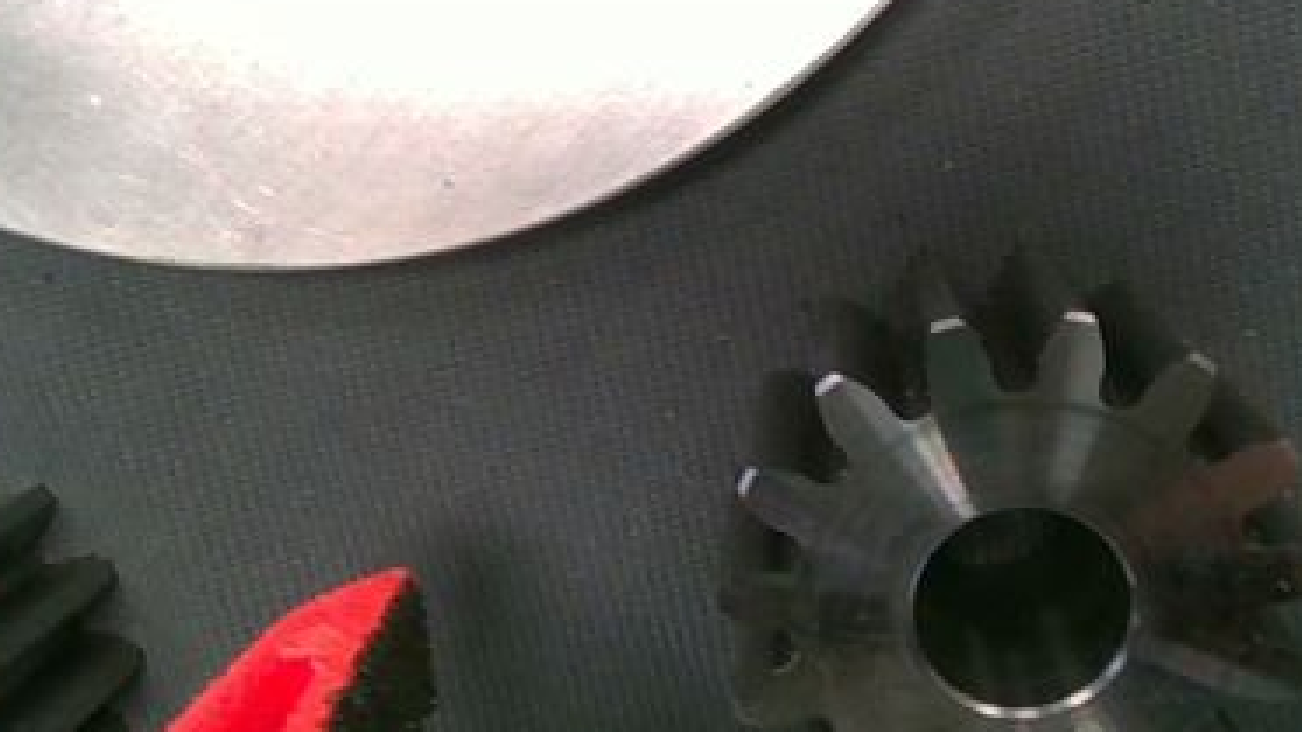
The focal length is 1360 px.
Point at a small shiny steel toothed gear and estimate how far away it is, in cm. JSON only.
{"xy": [1020, 555], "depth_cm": 11.2}
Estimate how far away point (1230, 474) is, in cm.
8.9
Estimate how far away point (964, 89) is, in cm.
10.9
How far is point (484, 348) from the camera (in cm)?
11.4
